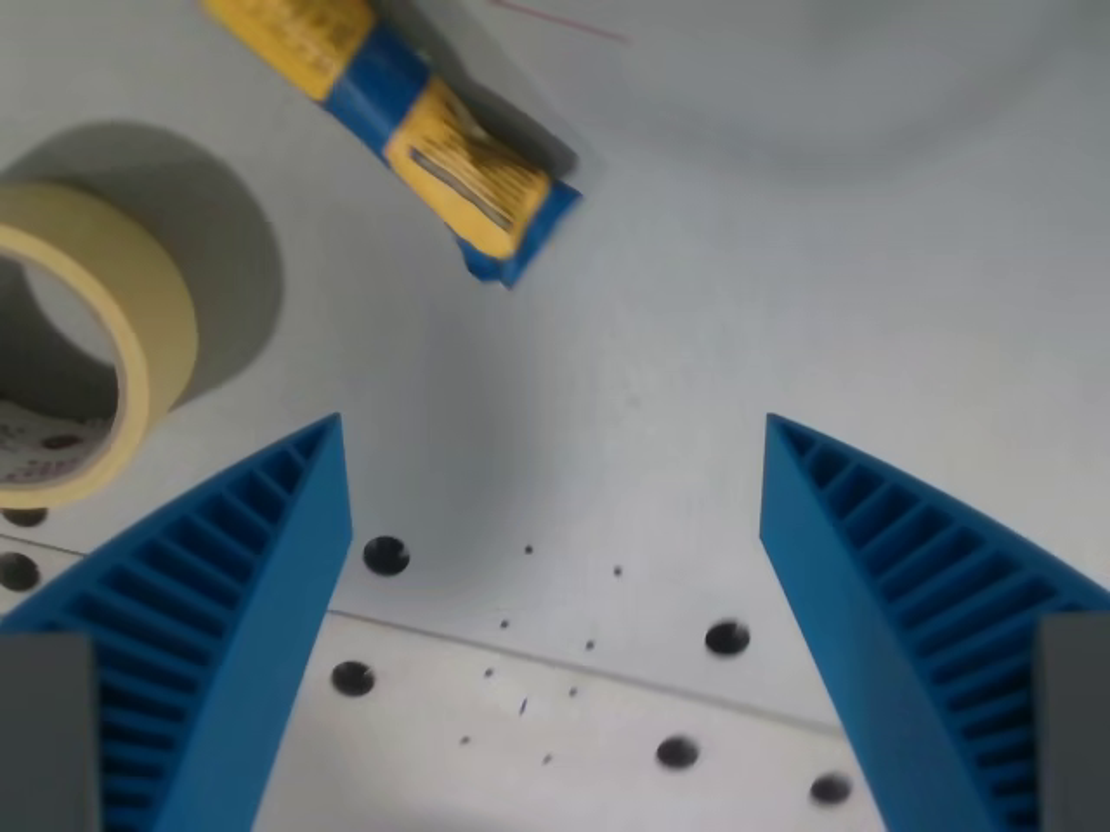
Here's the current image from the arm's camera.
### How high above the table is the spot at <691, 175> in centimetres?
0.0

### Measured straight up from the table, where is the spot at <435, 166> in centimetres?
3.2

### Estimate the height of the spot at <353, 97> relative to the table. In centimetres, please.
3.2

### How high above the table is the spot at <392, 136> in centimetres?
3.2

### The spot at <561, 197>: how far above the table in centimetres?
1.8

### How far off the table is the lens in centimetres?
34.7

